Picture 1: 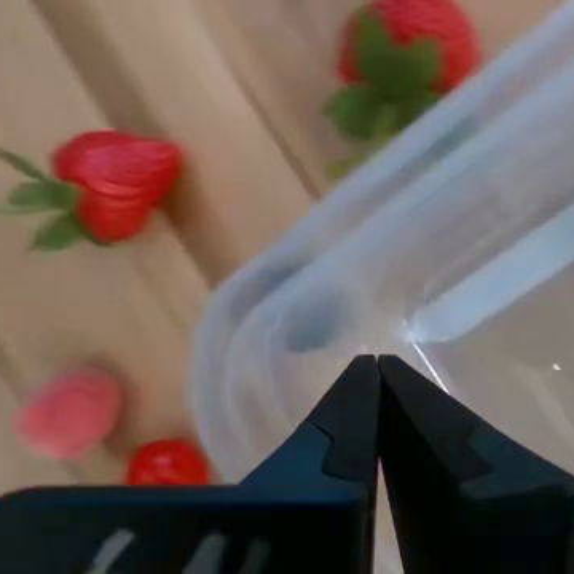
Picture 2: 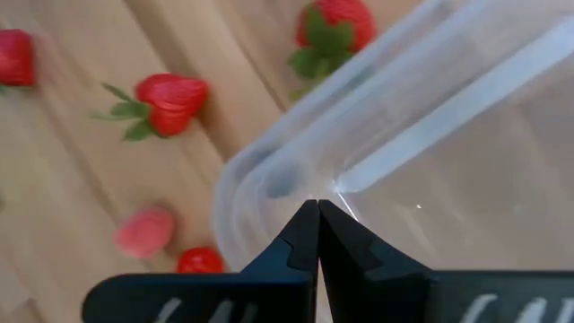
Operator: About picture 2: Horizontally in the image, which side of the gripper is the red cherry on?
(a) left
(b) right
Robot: (a) left
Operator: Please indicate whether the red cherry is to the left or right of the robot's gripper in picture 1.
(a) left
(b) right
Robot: (a) left
